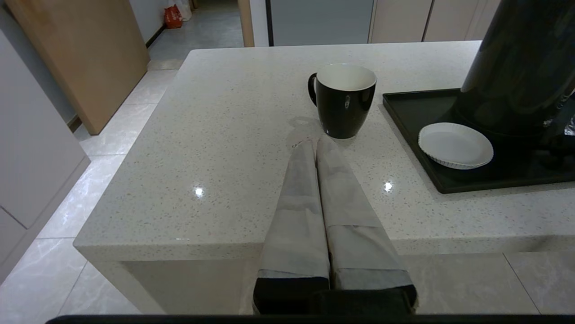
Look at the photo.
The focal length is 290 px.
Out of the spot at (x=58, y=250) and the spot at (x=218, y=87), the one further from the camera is the spot at (x=58, y=250).
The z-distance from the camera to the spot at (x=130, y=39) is 2.40 m.
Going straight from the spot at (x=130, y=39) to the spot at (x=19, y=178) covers 1.60 m.
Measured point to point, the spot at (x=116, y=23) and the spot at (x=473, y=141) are 2.60 m apart.
